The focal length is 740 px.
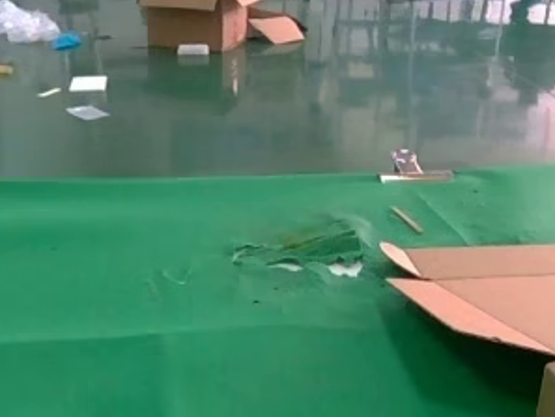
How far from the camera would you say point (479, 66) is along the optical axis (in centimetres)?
395.6

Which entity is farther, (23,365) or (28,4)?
(28,4)

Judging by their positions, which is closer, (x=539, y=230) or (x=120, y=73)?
(x=539, y=230)

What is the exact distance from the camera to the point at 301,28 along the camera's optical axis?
14.566ft

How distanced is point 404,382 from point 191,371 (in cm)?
13.5

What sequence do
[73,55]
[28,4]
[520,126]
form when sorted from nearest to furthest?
[520,126]
[73,55]
[28,4]

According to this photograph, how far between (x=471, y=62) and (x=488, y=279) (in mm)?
3632

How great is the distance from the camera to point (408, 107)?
3.388m

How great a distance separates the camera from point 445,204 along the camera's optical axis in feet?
2.501

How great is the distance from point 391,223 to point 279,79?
118.22 inches

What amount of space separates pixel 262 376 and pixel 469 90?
10.894 feet

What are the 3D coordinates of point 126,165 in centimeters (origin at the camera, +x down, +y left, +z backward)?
(-16.0, 56.8, -271.1)

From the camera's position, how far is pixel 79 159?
2.737 meters

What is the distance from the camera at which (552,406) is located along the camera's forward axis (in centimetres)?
41.3

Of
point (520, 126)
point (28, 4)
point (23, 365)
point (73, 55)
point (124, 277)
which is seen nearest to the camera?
point (23, 365)

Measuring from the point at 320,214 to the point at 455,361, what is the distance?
0.805ft

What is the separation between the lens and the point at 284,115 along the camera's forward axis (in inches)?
126.77

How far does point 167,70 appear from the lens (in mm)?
3733

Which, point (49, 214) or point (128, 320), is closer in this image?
point (128, 320)

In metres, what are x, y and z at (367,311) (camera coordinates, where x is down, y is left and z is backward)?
(0.076, -0.064, -0.553)

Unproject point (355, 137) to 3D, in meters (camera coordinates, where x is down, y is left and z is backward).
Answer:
(-0.284, -0.308, -3.055)

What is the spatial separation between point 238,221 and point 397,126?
2.568 metres

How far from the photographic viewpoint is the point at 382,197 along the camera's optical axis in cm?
76.0
